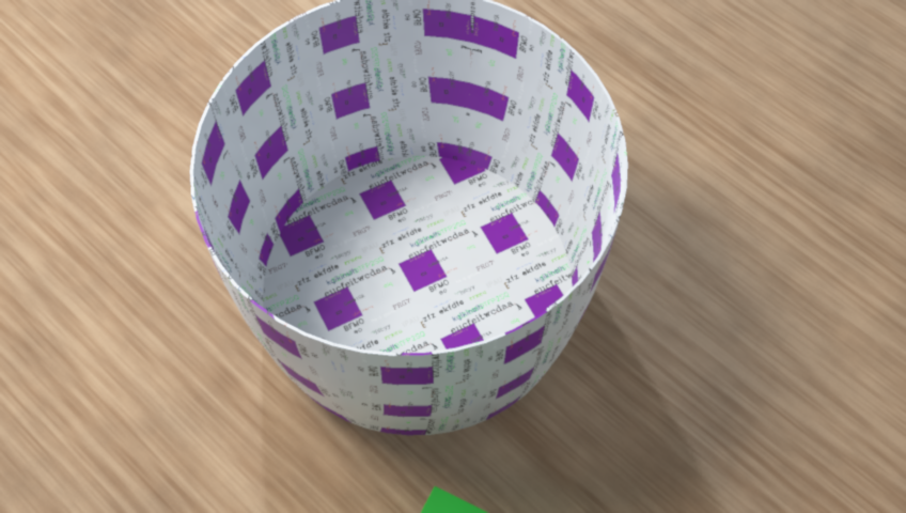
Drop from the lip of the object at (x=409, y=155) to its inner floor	16 cm
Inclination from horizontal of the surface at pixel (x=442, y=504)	0 deg
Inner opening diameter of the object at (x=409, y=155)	24 cm
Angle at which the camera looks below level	61 deg
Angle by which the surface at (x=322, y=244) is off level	0 deg
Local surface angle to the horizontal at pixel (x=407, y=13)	89 deg
